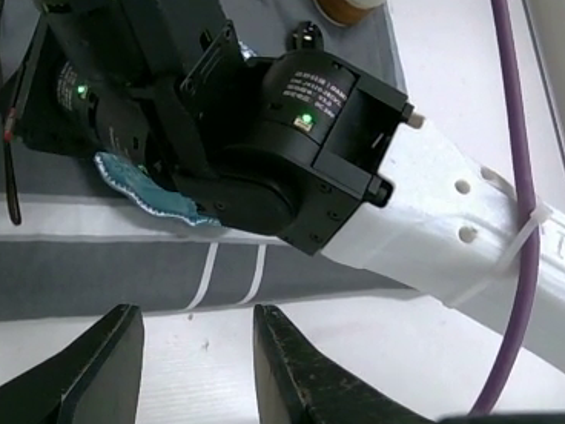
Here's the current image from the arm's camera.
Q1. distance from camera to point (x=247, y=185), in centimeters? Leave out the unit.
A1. 26.1

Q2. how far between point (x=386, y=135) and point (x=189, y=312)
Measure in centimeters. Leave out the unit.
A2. 26.9

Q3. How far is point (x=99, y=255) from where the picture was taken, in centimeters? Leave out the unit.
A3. 45.3

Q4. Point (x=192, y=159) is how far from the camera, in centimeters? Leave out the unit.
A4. 27.0

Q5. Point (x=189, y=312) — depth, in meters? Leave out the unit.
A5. 0.489

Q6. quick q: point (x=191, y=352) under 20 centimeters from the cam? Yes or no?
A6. No

